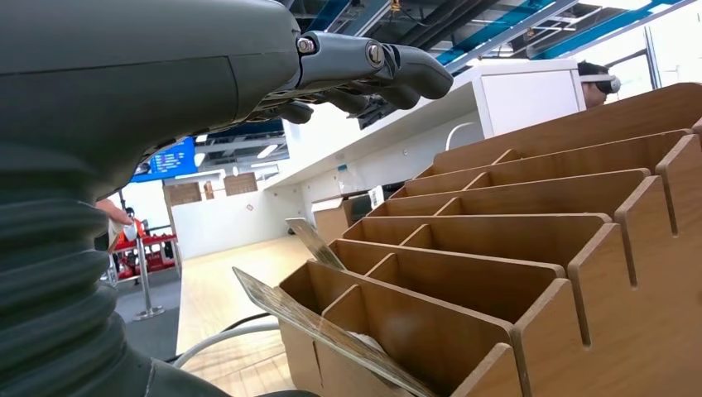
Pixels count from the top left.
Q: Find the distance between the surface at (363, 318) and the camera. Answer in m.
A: 0.173
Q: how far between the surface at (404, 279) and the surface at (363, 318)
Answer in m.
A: 0.028
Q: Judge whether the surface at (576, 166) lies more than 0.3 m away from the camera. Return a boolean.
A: false
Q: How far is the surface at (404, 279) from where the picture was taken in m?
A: 0.179
